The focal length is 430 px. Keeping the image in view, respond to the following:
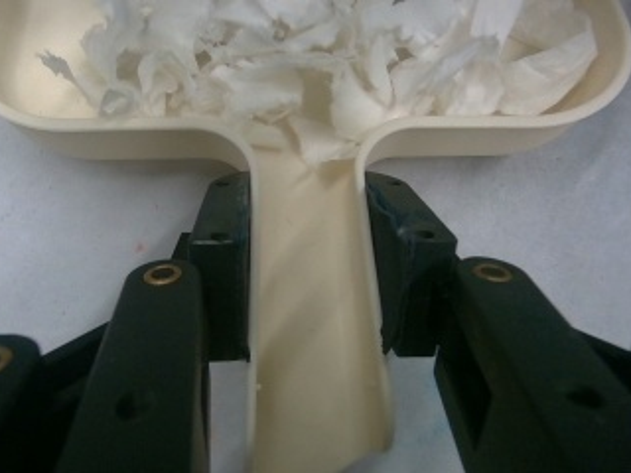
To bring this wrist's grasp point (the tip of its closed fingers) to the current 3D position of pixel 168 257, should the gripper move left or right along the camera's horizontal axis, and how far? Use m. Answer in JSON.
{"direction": "left", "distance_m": 0.039}

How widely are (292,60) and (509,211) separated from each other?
0.08 meters

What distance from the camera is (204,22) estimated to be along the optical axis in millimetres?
106

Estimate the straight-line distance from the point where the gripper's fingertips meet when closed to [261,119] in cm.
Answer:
2.6

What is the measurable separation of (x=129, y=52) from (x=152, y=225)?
47 mm

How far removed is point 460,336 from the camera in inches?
2.76

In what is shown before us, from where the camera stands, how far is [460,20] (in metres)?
0.11

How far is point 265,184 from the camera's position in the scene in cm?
10.3

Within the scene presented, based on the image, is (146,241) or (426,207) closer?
(426,207)

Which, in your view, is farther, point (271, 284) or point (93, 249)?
point (93, 249)

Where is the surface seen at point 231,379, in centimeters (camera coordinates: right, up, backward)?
(-2.2, -3.7, -10.9)

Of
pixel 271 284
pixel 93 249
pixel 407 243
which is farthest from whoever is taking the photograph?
pixel 93 249

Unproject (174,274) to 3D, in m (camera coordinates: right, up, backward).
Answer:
(-0.023, -0.006, -0.069)

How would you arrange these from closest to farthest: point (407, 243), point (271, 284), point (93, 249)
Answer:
point (407, 243) → point (271, 284) → point (93, 249)

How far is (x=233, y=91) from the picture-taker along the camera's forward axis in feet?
0.34

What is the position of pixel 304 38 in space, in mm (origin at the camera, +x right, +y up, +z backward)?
(-3, 49, -106)

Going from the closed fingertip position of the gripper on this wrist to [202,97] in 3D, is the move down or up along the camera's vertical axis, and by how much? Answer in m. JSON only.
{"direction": "up", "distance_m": 0.030}

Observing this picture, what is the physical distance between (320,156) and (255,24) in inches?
1.47

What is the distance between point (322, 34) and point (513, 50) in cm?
5.1

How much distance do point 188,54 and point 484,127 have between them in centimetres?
7.2

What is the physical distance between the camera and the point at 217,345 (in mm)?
74

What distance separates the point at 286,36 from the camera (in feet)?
0.35

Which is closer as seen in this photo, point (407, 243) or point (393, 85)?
point (407, 243)

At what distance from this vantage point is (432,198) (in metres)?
0.13

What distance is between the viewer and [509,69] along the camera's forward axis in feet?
0.35

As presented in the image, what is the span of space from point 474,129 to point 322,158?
3.4cm

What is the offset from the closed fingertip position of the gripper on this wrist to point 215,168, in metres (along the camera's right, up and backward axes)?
(-0.026, 0.016, -0.019)
